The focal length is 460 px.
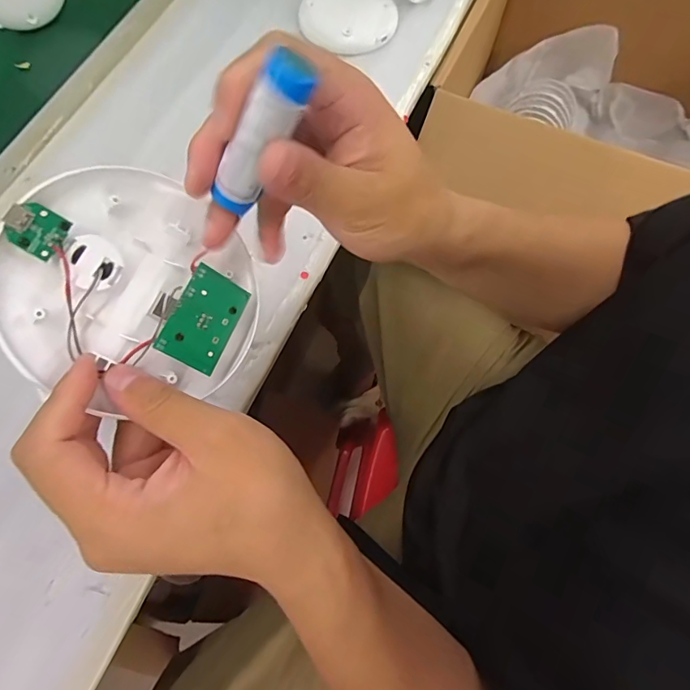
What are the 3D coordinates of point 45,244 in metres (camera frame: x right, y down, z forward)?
(-0.120, -0.040, 0.184)

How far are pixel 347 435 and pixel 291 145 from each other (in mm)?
808

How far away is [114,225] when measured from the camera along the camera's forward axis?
209 millimetres

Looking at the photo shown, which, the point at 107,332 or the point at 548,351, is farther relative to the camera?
the point at 548,351

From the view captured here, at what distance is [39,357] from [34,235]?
4.8 centimetres

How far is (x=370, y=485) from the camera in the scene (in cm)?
60.5

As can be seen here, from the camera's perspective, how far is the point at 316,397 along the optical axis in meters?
1.229

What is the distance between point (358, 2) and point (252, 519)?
1.812ft

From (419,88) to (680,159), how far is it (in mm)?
614

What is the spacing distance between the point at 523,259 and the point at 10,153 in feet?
1.628

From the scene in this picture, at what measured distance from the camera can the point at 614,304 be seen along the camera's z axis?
1.019ft

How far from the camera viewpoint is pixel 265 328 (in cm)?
39.2

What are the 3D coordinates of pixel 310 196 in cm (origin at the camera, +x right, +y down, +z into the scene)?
(-1.4, -6.2, 19.4)

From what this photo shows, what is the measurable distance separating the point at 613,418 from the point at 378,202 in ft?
0.637

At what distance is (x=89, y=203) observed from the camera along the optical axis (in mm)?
203

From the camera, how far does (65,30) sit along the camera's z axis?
1.842 feet

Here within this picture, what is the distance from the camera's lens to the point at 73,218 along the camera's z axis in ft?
0.653

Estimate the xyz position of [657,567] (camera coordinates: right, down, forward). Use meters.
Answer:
(0.133, 0.095, 0.196)

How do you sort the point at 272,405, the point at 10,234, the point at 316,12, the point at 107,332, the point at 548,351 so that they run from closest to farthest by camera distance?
the point at 10,234, the point at 107,332, the point at 548,351, the point at 316,12, the point at 272,405

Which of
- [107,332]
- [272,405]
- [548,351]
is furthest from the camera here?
[272,405]

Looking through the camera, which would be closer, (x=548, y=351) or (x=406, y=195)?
(x=406, y=195)

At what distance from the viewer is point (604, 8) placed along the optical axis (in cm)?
71.6

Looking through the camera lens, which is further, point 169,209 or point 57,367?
point 169,209
